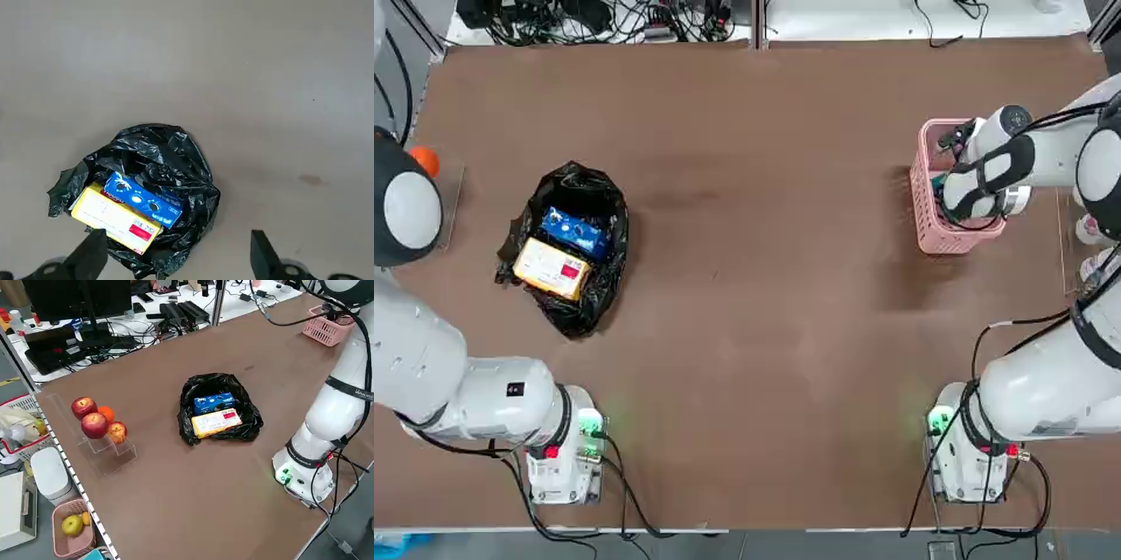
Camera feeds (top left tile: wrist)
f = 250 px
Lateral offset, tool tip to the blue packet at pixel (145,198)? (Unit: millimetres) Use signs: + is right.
-105

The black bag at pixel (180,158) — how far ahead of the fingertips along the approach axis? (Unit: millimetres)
341

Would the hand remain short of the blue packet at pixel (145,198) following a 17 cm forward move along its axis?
Yes

